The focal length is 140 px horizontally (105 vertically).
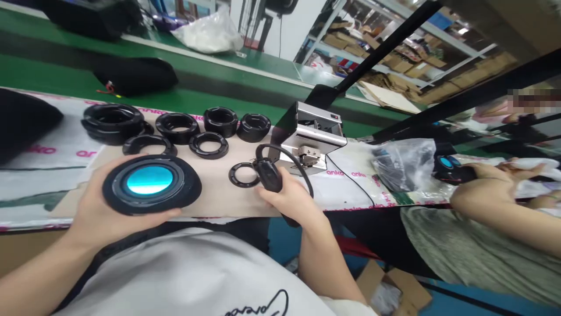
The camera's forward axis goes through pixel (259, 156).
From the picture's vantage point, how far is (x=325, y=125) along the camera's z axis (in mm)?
352

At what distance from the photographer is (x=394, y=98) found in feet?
3.085

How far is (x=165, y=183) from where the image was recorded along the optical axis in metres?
0.149

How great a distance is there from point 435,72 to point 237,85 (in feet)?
9.401

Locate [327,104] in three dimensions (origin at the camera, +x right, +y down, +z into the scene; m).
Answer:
(0.228, -0.232, 0.461)

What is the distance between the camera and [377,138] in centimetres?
52.5

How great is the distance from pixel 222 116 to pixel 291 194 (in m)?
0.296

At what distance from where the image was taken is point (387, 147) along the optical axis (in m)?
0.477

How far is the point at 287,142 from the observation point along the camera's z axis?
1.010ft

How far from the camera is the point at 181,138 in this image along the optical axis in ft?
1.041

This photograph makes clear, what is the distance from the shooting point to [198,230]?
38.9 cm

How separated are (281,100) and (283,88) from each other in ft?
0.368

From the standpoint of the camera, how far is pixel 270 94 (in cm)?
55.2

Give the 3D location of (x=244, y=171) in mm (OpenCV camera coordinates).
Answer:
(-36, 50, 332)

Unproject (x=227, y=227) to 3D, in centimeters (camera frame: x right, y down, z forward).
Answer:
(-9.4, 27.6, 40.1)
